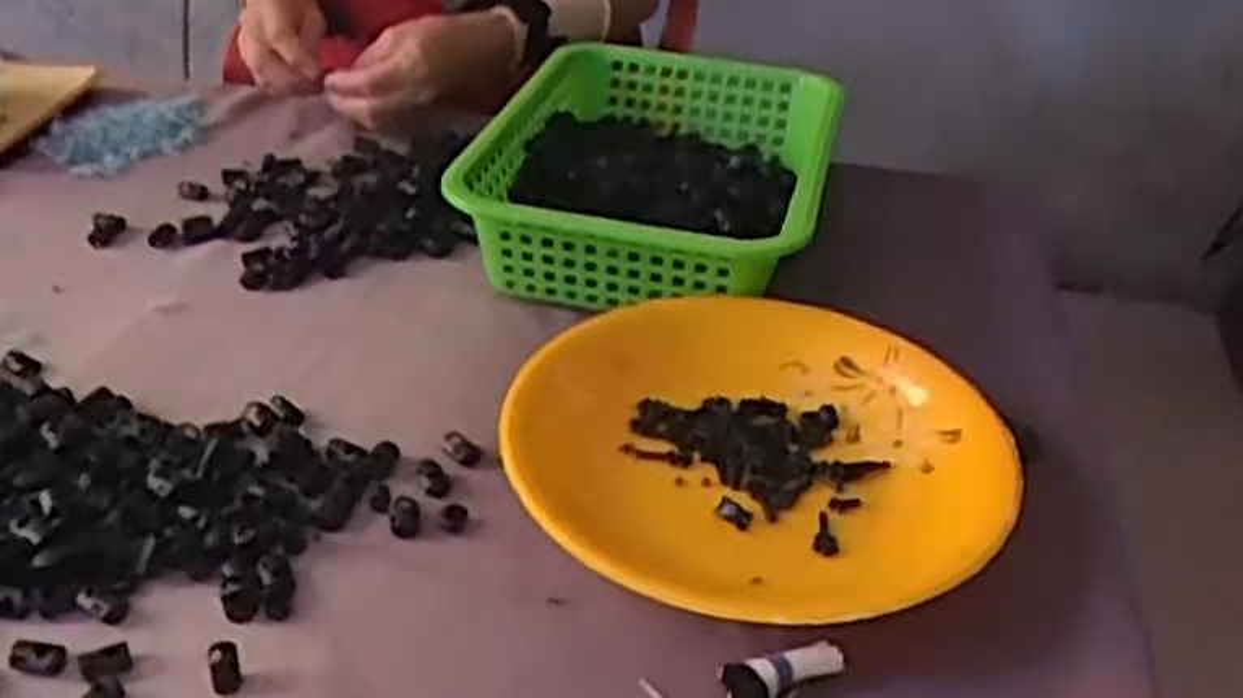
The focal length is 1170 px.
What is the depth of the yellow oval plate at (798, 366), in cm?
57.7
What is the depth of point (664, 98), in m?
0.771
